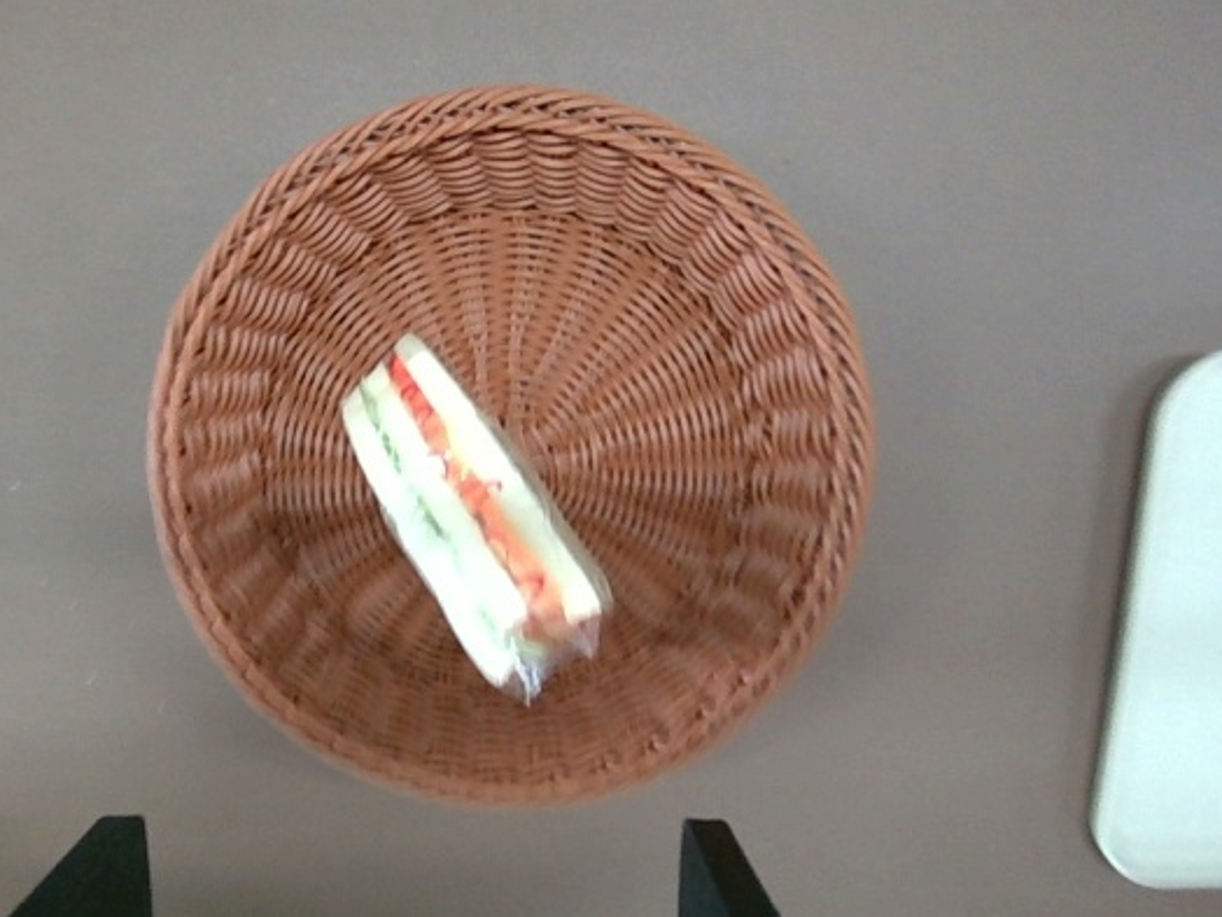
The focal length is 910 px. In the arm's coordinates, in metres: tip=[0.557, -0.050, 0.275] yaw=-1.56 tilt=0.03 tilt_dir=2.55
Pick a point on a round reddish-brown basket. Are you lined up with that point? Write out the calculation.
Round reddish-brown basket: at (239, 320)
Going straight down, the gripper lands at: (459, 605)
Error right in the image ~ -0.091 m
Error up in the image ~ 0.102 m
Image right, in the arm's axes = (cos(yaw), sin(yaw)) = (cos(-1.56), sin(-1.56)) = (0.011, -1.000)
Image up, in the arm's axes = (-sin(yaw), cos(yaw)) = (1.000, 0.011)
Move = error right * image right + error up * image up = -0.091 * (0.011, -1.000) + 0.102 * (1.000, 0.011) = (0.101, 0.092) m
New position = tip + move = (0.557, -0.050) + (0.101, 0.092) = (0.658, 0.042) m
Length of the move = sqrt(0.101**2 + 0.092**2) = 0.137 m
Lined up (within 0.02 m)? 0.137 >= 0.02, so no
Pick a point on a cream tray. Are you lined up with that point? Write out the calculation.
Cream tray: at (1171, 647)
Going straight down, the gripper lands at: (459, 605)
Error right in the image ~ 0.341 m
Error up in the image ~ -0.055 m
Image right, in the arm's axes = (cos(yaw), sin(yaw)) = (cos(-1.56), sin(-1.56)) = (0.011, -1.000)
Image up, in the arm's axes = (-sin(yaw), cos(yaw)) = (1.000, 0.011)
Move = error right * image right + error up * image up = 0.341 * (0.011, -1.000) + (-0.055) * (1.000, 0.011) = (-0.051, -0.342) m
New position = tip + move = (0.557, -0.050) + (-0.051, -0.342) = (0.506, -0.392) m
Length of the move = sqrt((-0.051)**2 + (-0.342)**2) = 0.346 m
Lined up (within 0.02 m)? 0.346 >= 0.02, so no
